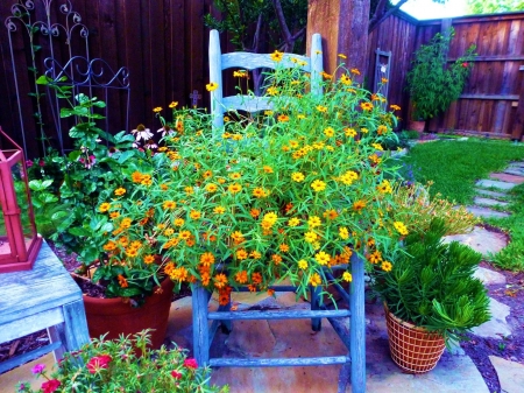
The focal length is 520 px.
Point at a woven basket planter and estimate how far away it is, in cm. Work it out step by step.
Pixel: (412, 345)
Edges: (384, 308), (434, 365)
Apparent span = √((434 − 384)² + (365 − 308)²) = 76 px
True span ≈ 24.3 cm
Depth = focal length × true span ÷ apparent span = 520 × 24.3 ÷ 76 = 166.3 cm
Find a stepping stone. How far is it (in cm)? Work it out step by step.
Pixel: (481, 240)
Edges: (445, 237), (507, 243)
Apparent span = √((507 − 445)² + (243 − 237)²) = 62 px
True span ≈ 34.0 cm
Depth = focal length × true span ÷ apparent span = 520 × 34.0 ÷ 62 = 285.2 cm
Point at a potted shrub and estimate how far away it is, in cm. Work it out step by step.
Pixel: (124, 369)
Edges: (19, 385), (207, 369)
Apparent span = √((207 − 19)² + (385 − 369)²) = 189 px
True span ≈ 42.7 cm
Depth = focal length × true span ÷ apparent span = 520 × 42.7 ÷ 189 = 117.5 cm
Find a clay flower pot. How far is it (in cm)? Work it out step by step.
Pixel: (129, 315)
Edges: (87, 320), (168, 311)
Apparent span = √((168 − 87)² + (320 − 311)²) = 81 px
True span ≈ 25.5 cm
Depth = focal length × true span ÷ apparent span = 520 × 25.5 ÷ 81 = 163.7 cm
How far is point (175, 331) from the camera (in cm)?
192.0
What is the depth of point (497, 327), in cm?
201.5
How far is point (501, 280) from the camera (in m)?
2.417
